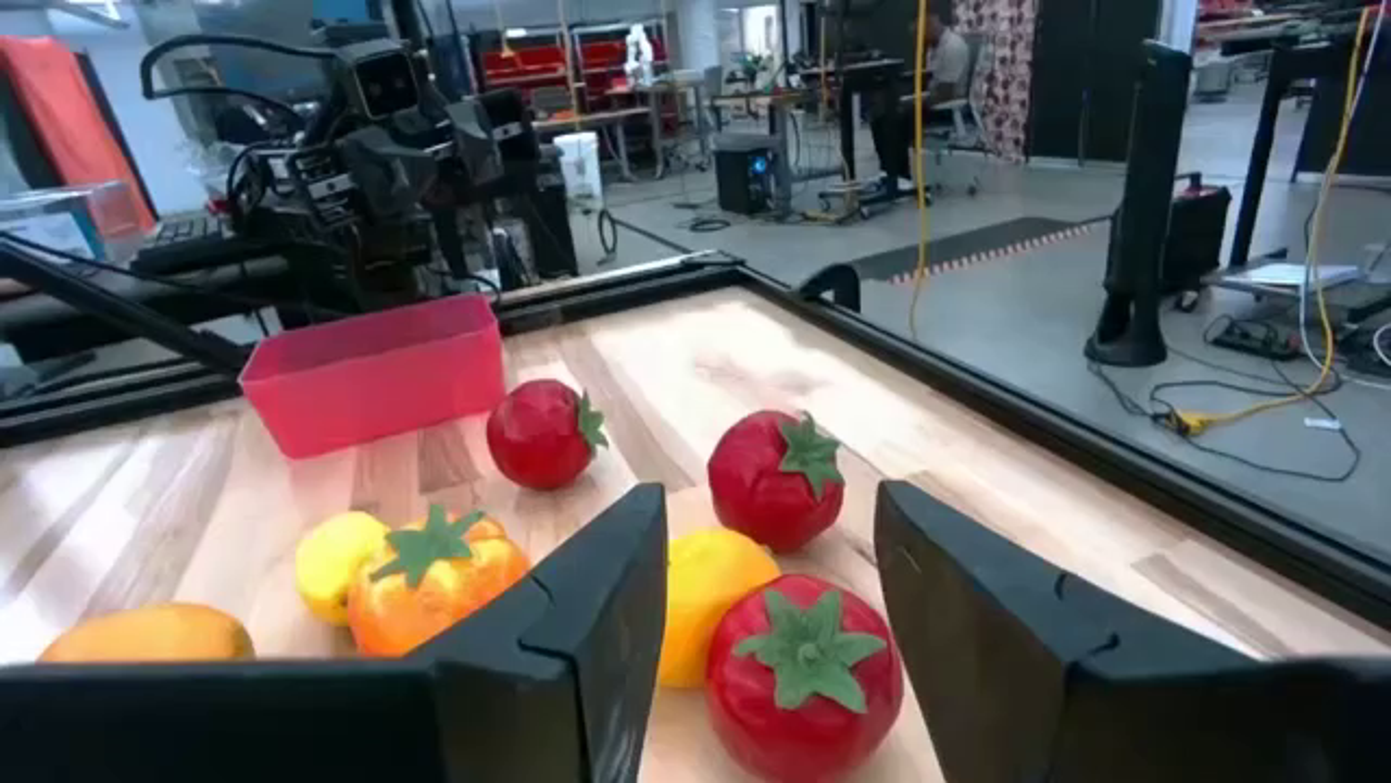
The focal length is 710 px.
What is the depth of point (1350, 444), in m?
2.004
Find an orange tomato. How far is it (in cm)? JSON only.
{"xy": [442, 566], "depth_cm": 28.0}
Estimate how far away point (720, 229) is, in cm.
498.3
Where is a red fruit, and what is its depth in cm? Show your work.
Pixel: (544, 423)
Edges: (504, 474), (581, 397)
Size in the image = √((581 - 504)² + (474 - 397)²) = 109 px
Physical size ≈ 6.4 cm
Depth = focal length · physical size / size in the image = 710 · 6.4 / 109 = 41.7 cm
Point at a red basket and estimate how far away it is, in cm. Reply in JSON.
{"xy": [359, 379], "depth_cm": 52.2}
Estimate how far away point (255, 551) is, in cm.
41.1
